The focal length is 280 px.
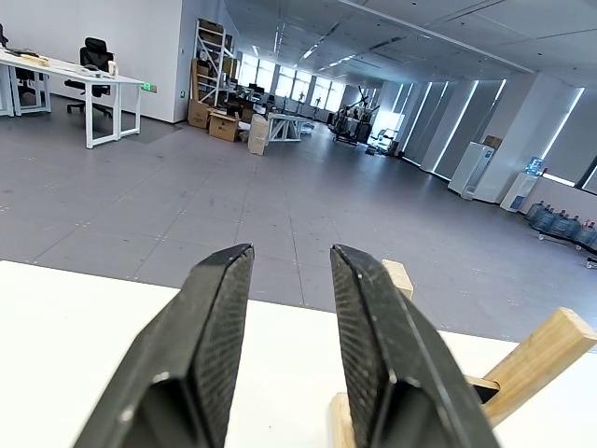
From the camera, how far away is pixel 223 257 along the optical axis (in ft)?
0.259

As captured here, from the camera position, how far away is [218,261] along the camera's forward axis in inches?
2.99

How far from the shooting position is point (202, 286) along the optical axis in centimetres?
6.8

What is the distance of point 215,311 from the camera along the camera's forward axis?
63mm

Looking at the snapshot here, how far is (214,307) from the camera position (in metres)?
0.064

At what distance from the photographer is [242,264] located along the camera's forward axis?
8.3 centimetres
